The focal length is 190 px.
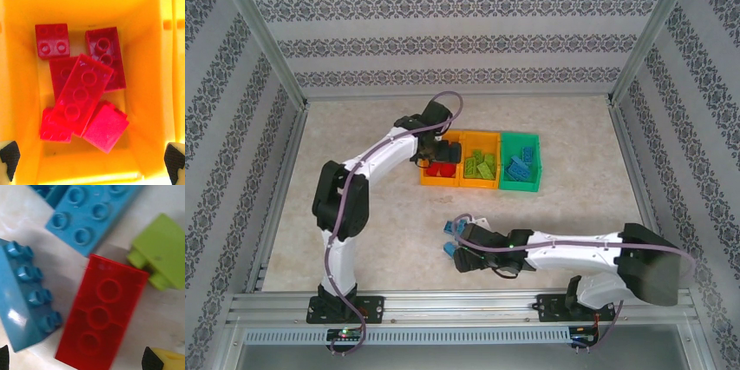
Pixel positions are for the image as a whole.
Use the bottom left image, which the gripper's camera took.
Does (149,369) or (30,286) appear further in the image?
(30,286)

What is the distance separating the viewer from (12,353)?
133 millimetres

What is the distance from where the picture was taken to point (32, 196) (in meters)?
0.131

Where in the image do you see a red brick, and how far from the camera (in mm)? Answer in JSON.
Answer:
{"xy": [102, 313], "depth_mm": 104}

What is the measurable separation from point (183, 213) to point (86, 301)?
7.8 cm

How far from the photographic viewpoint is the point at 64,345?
0.347ft

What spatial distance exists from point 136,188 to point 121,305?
0.207 ft

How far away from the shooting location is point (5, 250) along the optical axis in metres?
0.103

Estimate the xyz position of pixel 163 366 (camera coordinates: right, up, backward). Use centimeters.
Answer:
(2.8, -3.6, -7.5)

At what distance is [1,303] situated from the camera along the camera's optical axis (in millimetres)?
101

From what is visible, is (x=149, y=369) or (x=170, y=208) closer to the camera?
(x=149, y=369)

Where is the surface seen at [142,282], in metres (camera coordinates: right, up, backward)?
(0.025, -0.003, -0.099)

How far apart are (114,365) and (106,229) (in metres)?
0.087

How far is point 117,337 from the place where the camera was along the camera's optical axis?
10.2 centimetres

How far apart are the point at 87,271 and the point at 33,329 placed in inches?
1.71

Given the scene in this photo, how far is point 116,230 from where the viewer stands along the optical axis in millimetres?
123

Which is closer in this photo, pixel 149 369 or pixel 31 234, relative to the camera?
pixel 149 369

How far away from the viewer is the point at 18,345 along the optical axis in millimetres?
99
